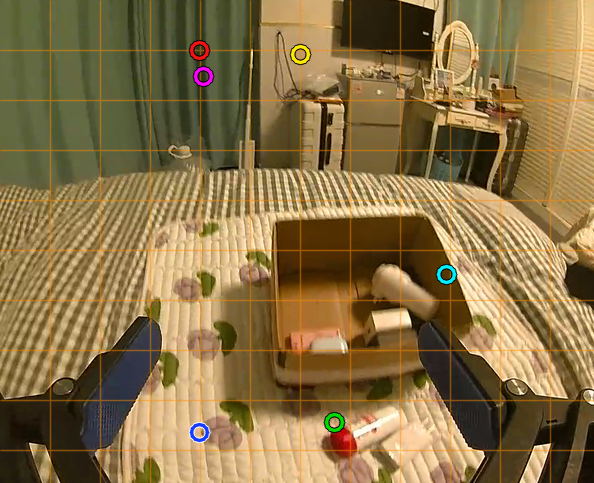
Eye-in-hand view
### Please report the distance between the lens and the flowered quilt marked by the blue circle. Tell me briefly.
Roughly 27.7 centimetres from the viewpoint.

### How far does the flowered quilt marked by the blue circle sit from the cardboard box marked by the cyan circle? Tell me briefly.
I'd say 34.8 centimetres.

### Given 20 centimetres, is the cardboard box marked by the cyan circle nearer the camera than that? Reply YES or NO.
NO

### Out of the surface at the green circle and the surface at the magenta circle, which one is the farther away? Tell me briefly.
The surface at the magenta circle lies farther out.

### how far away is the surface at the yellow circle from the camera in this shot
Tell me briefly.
Estimated at 195.8 centimetres.

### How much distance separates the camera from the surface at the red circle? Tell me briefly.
The depth is 187.8 centimetres.

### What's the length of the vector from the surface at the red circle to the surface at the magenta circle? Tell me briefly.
My estimate is 20.1 centimetres.

